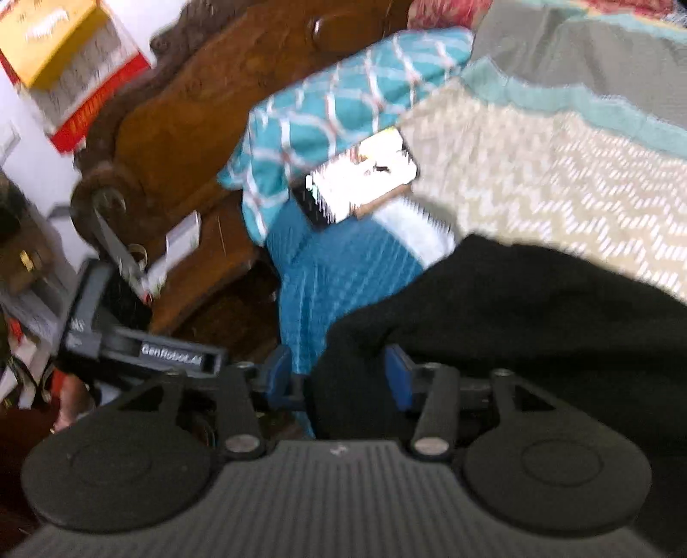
**Question:** Where in the image can you see the phone?
**Answer:** (365, 176)

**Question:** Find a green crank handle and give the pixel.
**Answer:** I can't spot any green crank handle.

